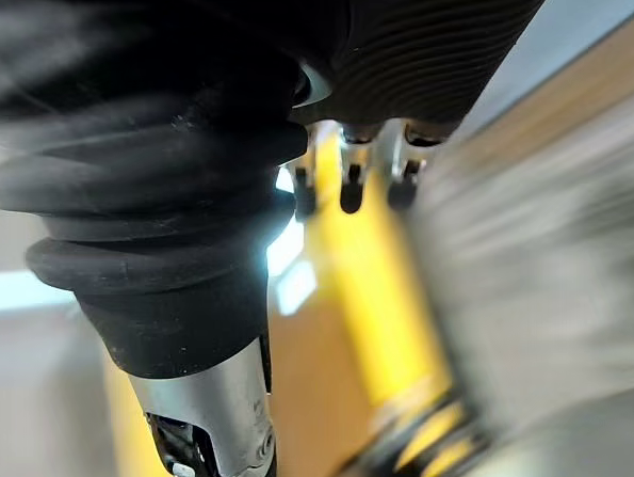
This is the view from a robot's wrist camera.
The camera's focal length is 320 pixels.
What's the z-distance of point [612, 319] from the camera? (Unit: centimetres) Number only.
55.1
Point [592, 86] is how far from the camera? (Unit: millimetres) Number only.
526
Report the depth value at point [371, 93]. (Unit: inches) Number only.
2.8
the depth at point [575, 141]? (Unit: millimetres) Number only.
582
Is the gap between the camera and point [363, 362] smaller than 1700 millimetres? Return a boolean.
true
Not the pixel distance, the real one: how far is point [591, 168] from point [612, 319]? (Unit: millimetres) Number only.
258
